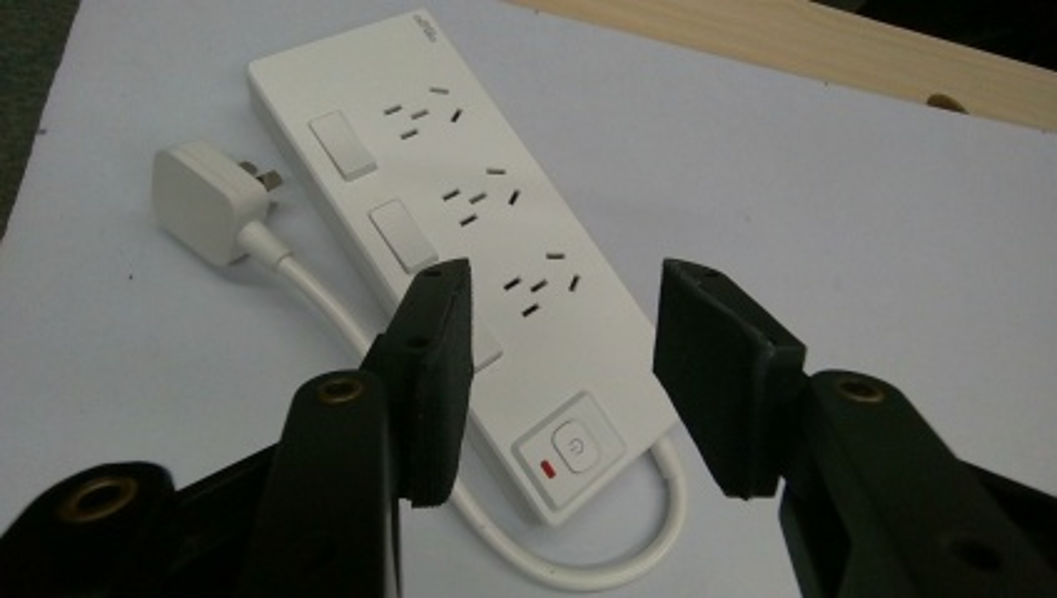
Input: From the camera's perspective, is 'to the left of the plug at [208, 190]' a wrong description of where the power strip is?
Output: yes
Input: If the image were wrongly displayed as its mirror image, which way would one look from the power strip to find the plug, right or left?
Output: right
